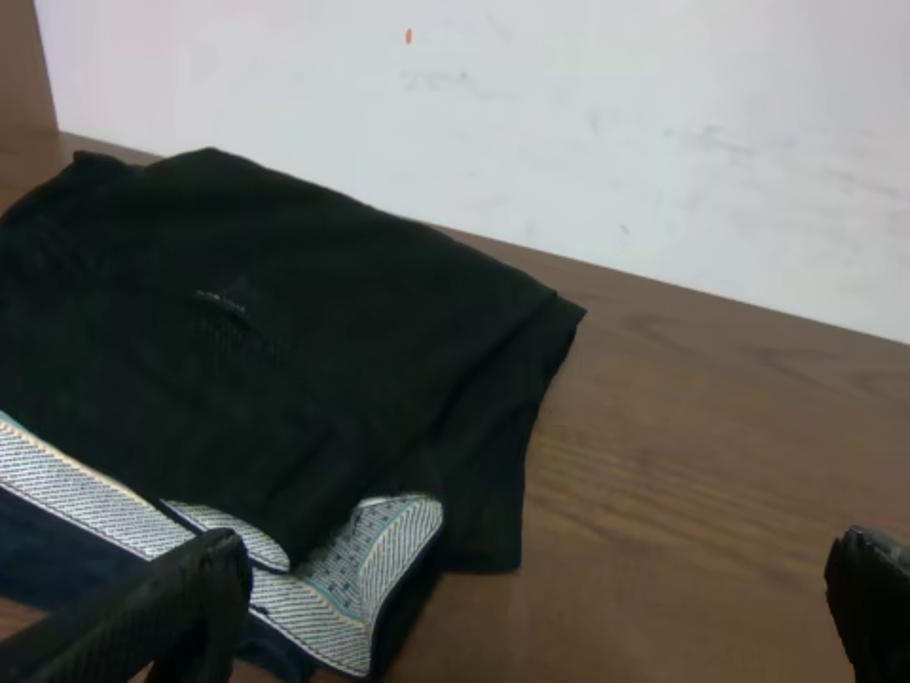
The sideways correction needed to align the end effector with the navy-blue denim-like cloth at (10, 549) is 20.3 cm to the left.
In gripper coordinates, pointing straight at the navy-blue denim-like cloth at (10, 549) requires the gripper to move down.
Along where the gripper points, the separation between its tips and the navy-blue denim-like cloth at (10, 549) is 10.2 cm.
